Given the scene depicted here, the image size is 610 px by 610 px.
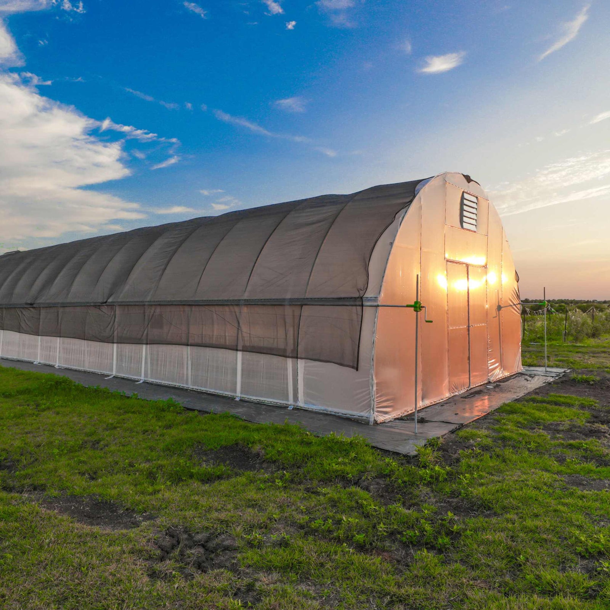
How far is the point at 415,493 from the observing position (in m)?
5.17

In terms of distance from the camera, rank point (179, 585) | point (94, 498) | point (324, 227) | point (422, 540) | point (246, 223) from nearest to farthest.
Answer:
point (179, 585)
point (422, 540)
point (94, 498)
point (324, 227)
point (246, 223)

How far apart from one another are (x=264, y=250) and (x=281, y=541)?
746 centimetres

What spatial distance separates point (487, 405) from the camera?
9.44 meters

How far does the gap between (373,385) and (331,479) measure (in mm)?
2704

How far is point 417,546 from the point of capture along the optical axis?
4.14m

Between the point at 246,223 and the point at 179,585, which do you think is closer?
the point at 179,585

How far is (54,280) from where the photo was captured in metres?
17.1

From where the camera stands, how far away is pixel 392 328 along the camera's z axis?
8.45m

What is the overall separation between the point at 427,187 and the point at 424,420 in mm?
4810

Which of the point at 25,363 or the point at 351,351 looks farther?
the point at 25,363

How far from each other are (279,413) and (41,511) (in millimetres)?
4520

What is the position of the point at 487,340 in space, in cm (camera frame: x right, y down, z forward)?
(495, 97, 1202)

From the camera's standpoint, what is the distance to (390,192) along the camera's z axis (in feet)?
31.5

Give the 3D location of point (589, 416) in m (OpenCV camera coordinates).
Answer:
(5.51, 2.16, 8.59)

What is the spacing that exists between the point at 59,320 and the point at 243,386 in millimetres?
8910

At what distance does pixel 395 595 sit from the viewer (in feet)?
11.2

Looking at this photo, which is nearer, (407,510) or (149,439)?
(407,510)

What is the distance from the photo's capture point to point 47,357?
1570 cm

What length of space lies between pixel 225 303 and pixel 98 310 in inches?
225

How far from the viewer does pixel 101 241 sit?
58.2 ft

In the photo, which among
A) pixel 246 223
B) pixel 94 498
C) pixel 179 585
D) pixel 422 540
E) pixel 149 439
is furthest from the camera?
pixel 246 223

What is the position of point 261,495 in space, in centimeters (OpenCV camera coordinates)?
(-50, 219, 511)
